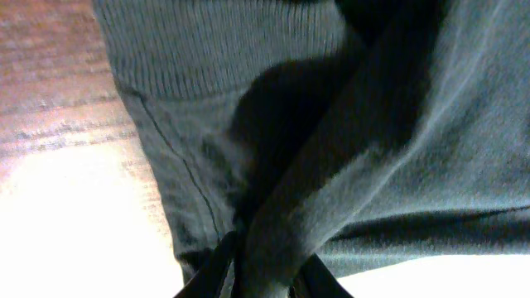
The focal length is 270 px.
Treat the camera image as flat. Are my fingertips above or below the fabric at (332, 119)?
The fingertips appear below the fabric at (332, 119) in the camera image.
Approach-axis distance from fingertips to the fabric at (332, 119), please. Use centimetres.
Approximately 1 centimetre.
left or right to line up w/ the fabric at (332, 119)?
That's right.
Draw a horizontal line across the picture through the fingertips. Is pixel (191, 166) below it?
No.
